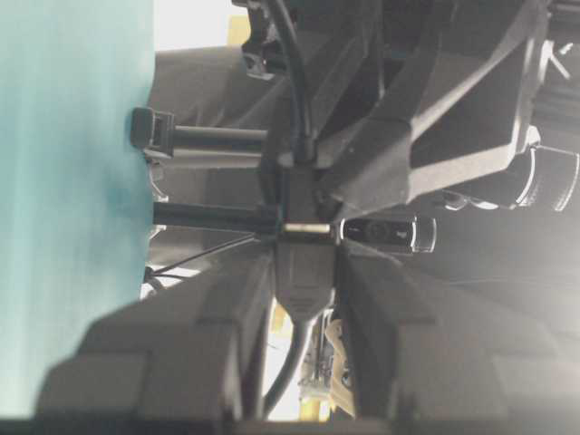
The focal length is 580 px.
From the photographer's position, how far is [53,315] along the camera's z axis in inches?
16.08

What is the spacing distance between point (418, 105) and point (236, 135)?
1.414 feet

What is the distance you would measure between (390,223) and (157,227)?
21.8 cm

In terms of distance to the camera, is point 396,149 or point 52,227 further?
point 52,227

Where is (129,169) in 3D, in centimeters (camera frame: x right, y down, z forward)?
(-13.4, -4.0, 51.3)

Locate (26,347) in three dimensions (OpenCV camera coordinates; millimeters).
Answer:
(-167, 88, 380)

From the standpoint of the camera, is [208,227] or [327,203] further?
[208,227]

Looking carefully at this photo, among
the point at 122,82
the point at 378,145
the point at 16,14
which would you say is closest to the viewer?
the point at 378,145

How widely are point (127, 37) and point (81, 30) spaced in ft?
0.252

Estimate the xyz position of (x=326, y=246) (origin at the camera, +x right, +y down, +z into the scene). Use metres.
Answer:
(0.013, 0.009, 0.156)

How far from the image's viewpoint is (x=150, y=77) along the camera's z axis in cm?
54.4

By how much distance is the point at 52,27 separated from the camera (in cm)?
37.6

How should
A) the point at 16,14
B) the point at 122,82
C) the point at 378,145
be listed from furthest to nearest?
the point at 122,82
the point at 16,14
the point at 378,145

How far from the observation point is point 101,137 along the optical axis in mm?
458

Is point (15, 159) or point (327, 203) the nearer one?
point (327, 203)

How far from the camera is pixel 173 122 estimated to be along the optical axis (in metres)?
0.562

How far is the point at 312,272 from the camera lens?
0.158 meters

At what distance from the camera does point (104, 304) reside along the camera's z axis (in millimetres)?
485

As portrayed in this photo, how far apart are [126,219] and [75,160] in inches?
4.05

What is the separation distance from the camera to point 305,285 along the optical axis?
6.25 inches

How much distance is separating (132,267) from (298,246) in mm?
405

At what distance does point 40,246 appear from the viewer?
38.6 cm

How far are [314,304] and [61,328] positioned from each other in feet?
1.034
